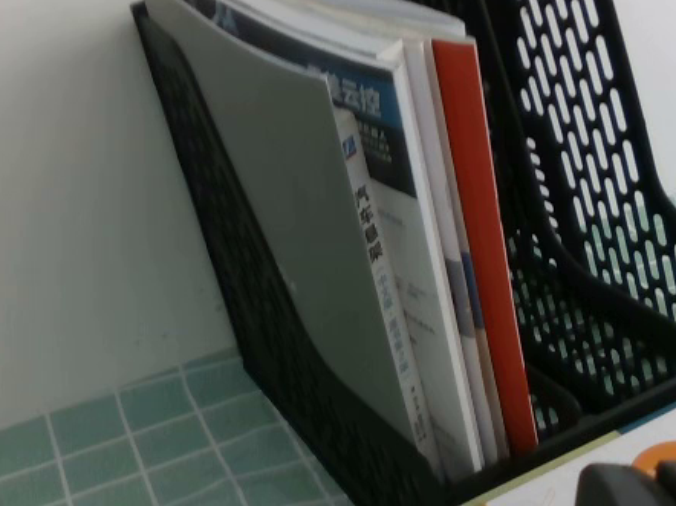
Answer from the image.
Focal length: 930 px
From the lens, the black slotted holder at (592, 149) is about 634mm away.
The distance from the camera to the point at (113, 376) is 649mm.
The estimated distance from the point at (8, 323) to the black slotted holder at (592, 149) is 401mm.
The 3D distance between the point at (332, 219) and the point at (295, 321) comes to 123mm.
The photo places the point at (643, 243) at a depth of 622mm.
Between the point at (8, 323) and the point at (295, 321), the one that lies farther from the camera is the point at (8, 323).
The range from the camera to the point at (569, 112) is 639mm.
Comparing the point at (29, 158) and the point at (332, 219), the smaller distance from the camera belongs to the point at (332, 219).
